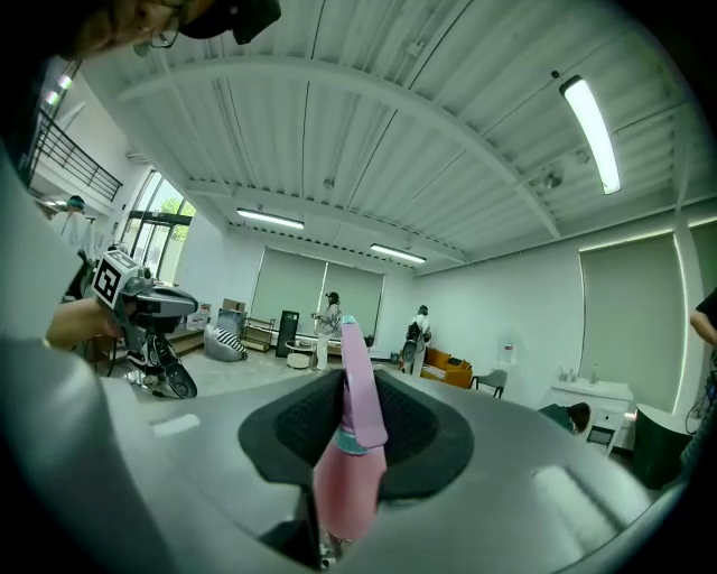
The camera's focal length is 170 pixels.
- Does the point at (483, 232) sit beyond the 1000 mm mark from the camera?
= Yep.
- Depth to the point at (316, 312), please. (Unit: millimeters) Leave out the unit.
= 4697
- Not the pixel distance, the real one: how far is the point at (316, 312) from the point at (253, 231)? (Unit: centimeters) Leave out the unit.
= 288.4
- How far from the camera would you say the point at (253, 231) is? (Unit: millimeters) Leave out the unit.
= 4161
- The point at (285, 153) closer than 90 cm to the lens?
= Nope.
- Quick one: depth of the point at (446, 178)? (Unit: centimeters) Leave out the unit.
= 165.9
